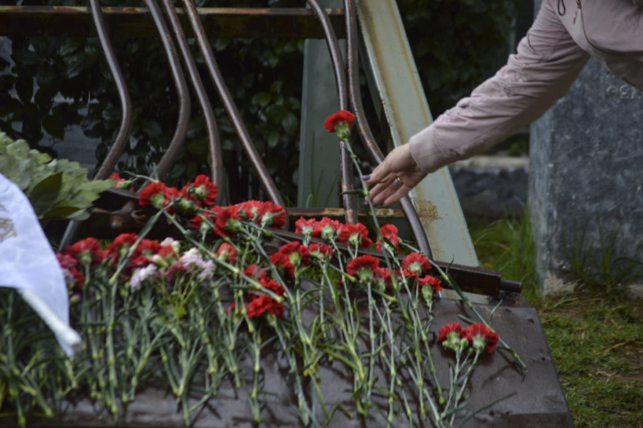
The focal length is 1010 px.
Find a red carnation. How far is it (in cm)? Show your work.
Pixel: (86, 251)
Edges: (64, 248), (103, 252)
Span in pixels = √((103 − 64)² + (252 − 248)²) = 39 px
Physical span ≈ 6.5 cm
Distance from the camera = focal length × physical span ÷ span in pixels = 1010 × 6.5 ÷ 39 = 168.3 cm
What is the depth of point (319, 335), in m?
1.715
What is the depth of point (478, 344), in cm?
178.0
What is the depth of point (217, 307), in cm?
171.8
